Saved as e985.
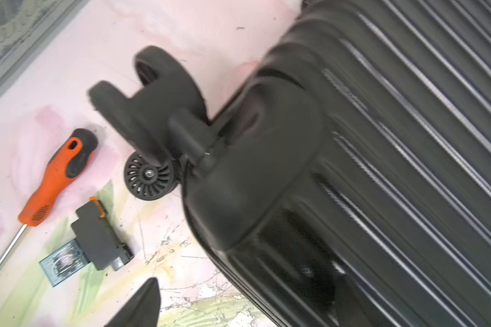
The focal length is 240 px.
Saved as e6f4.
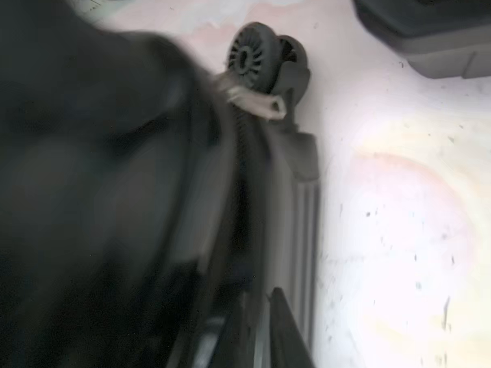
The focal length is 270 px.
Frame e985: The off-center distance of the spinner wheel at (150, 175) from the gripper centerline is 0.108 m to the left.
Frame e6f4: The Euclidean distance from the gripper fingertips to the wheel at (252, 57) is 0.139 m.
